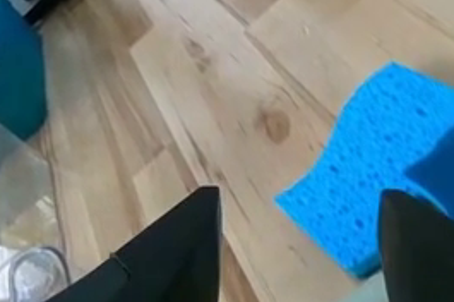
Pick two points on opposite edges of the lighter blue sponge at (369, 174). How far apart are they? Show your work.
Real size ≈ 10.4 cm
Edge pixels: (319, 243), (438, 82)
Size in the image = √((438 - 319)² + (243 - 82)²) = 200 px
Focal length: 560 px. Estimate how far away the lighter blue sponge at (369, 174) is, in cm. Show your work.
Depth = focal length · real size / size in the image = 560 · 10.4 / 200 = 29.1 cm
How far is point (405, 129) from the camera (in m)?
0.286
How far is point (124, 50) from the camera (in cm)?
52.6
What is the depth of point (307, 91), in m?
0.364
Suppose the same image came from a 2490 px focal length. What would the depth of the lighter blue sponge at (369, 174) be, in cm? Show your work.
Depth = focal length · real size / size in the image = 2490 · 10.4 / 200 = 129.5 cm
